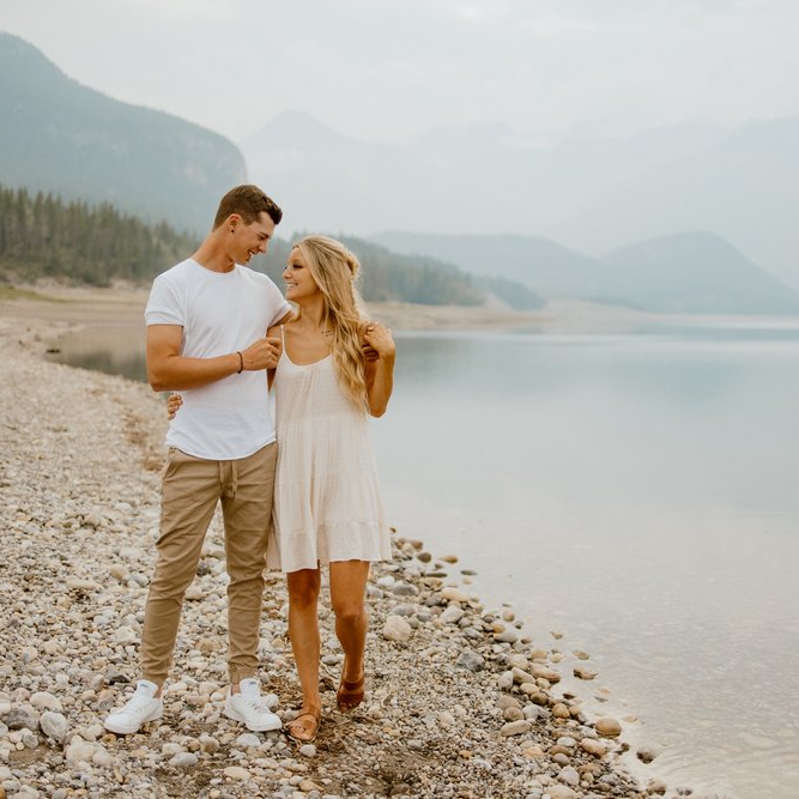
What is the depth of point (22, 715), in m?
5.02
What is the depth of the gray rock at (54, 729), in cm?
497.3
